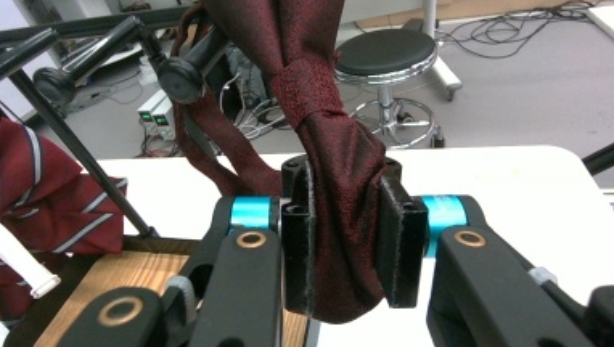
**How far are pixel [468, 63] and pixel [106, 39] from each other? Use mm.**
It comes to 1942 mm.

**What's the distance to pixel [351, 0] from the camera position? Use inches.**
Pixel [351, 0] sits about 63.8 in away.

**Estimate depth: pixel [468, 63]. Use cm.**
177.3 cm, roughly.

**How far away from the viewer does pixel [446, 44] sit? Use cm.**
Estimated at 198.4 cm.

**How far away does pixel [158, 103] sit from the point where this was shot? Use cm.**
About 167.2 cm.

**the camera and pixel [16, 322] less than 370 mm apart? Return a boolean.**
true

